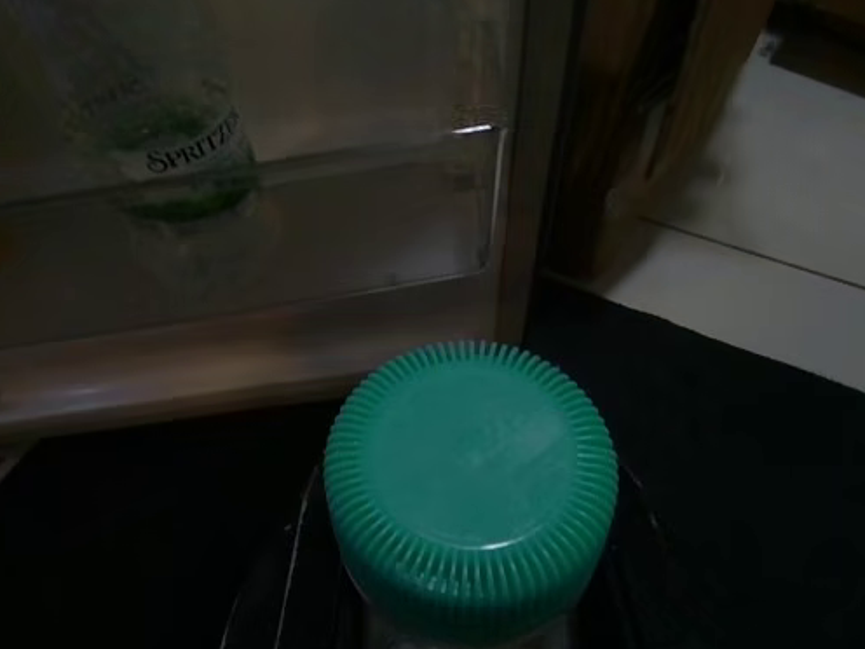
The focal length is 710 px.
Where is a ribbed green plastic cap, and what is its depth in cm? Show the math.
Pixel: (471, 459)
Edges: (438, 346), (511, 639)
Span in the image = √((511 − 438)² + (639 − 346)²) = 302 px
Real span ≈ 3.2 cm
Depth = focal length × real span ÷ span in the image = 710 × 3.2 ÷ 302 = 7.5 cm
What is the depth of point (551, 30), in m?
0.187
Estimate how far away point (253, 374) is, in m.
0.354
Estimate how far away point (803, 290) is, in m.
0.384
